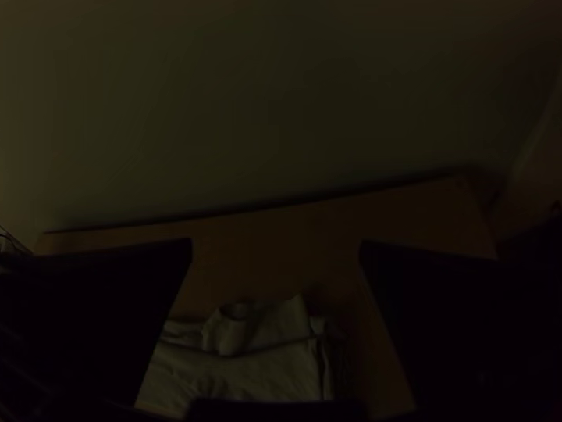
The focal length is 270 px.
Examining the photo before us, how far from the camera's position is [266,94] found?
12.89 inches

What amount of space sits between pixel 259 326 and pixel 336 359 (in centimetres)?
12.6

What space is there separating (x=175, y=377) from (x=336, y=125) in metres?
0.485

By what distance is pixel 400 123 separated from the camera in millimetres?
378

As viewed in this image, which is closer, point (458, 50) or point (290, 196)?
point (458, 50)

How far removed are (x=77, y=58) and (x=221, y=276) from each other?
1.349 ft

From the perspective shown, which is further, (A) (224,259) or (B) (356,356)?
(A) (224,259)

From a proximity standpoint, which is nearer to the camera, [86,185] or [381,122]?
[381,122]

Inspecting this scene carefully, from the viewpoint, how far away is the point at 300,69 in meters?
0.299

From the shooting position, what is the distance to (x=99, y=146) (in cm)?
37.4

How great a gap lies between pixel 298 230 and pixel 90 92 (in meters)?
0.403

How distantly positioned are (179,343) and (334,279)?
27.7 centimetres

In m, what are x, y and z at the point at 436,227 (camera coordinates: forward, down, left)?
(0.402, 0.034, -0.263)

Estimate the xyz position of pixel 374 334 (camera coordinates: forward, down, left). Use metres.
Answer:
(0.347, 0.183, -0.135)

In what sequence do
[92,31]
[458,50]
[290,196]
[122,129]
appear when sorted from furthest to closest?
[290,196], [122,129], [458,50], [92,31]

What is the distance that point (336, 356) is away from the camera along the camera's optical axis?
1.124 ft

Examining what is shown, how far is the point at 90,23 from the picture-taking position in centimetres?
20.1

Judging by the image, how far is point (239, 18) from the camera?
236 mm

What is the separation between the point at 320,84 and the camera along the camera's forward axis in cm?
31.8

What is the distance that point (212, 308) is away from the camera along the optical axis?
1.384 ft

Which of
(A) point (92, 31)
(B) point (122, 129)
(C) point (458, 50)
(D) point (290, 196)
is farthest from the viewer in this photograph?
(D) point (290, 196)

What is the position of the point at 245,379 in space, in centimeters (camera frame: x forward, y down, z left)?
(34.6, 25.7, 5.1)

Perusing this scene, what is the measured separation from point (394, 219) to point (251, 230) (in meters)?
0.252
